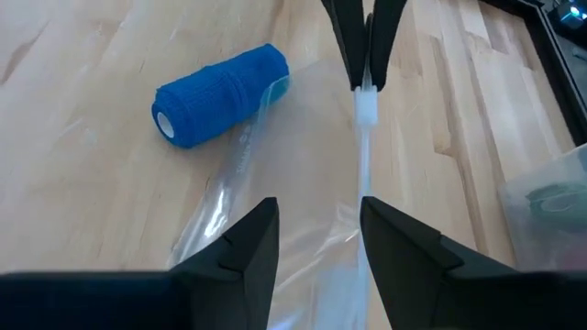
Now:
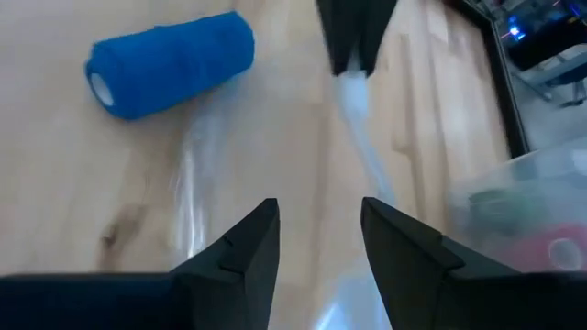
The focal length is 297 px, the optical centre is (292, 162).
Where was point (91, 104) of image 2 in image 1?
[158, 137]
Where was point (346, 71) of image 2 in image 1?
[360, 86]
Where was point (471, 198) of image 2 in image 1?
[529, 196]
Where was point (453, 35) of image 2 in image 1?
[492, 29]
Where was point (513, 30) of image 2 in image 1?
[574, 10]
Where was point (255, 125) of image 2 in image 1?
[295, 141]
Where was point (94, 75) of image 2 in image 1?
[159, 114]
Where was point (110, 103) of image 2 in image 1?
[172, 135]
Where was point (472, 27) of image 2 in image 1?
[513, 17]
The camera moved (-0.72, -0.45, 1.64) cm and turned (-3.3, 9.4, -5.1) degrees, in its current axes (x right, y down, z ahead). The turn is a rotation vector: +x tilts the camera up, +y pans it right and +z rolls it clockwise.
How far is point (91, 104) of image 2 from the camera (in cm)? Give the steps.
Match in image 1: (158, 137)
Lens distortion: small
With the camera's turn undone = (158, 137) rotated by (3.3, -9.4, 5.1) degrees = (97, 101)
Disparity in x = 97 − 91 = 6 px, too small to triangulate
Estimated depth ≈ 18.0 cm
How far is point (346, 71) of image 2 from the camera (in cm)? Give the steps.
Match in image 1: (360, 86)
Lens distortion: small
With the camera's turn undone = (360, 86) rotated by (3.3, -9.4, 5.1) degrees = (318, 74)
Disparity in x = 318 − 346 = -28 px
Pixels from centre = 318 − 292 = 26 px
Depth = (focal length × move right − pixels from centre × move ahead) ÷ disparity = (297 × (-0.72) − 26 × 1.64) ÷ (-28) = (-213.84 − 42.64) ÷ (-28) = -256.48 ÷ (-28) = 9.2 cm
